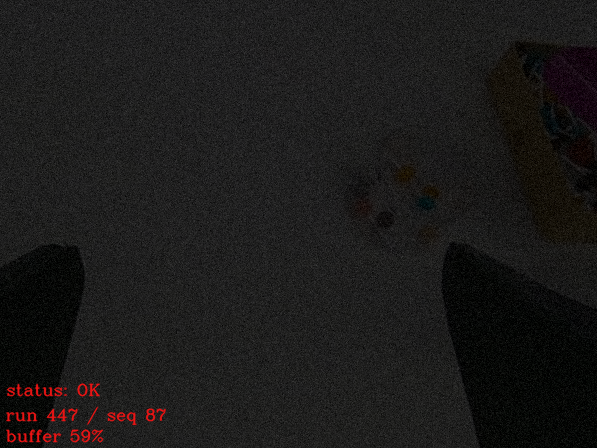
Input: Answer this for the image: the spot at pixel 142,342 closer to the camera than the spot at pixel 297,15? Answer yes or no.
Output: yes
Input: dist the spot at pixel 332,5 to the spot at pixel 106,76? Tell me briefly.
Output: They're about 0.251 m apart.
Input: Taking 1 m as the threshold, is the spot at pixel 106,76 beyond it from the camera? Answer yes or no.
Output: no
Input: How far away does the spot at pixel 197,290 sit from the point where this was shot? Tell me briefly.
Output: Approximately 0.445 m.
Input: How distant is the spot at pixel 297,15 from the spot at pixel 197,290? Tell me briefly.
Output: 0.312 m or so.
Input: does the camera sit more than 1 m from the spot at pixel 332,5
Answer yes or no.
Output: no
